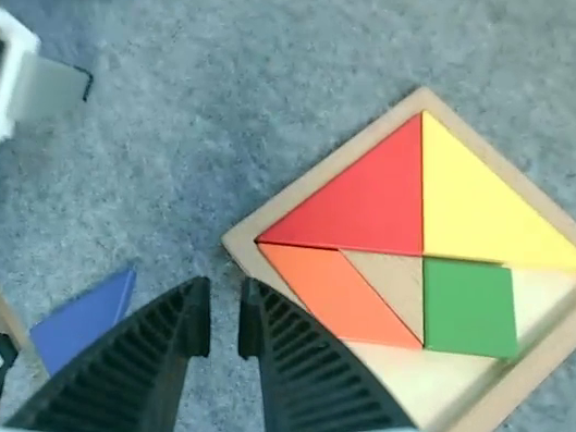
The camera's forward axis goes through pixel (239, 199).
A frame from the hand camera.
Question: x, y, z in cm of the green square relative to the camera (x right, y down, z forward)?
Answer: [8.9, 4.3, 19.4]

